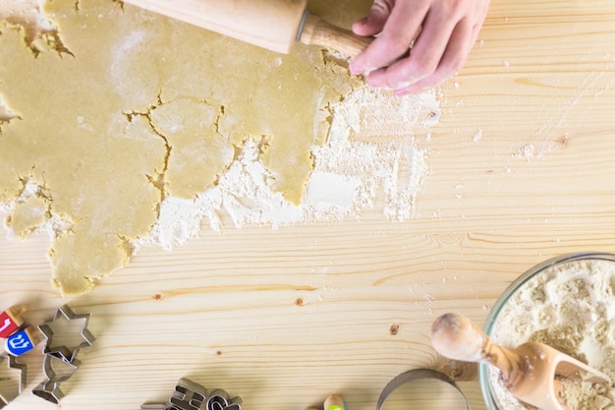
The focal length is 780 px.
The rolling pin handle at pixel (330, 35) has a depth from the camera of 84.1 centimetres.
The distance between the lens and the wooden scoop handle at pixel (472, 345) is 73.3 centimetres.
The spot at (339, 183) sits 93.2 centimetres from the camera.
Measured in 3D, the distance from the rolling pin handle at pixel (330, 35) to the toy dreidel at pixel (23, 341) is 49.4 centimetres.
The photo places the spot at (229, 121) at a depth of 91.6 centimetres.
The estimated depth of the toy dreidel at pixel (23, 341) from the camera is 90.6 centimetres.
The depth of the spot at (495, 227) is 94.2 centimetres.
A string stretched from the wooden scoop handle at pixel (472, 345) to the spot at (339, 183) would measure 27.8 centimetres.
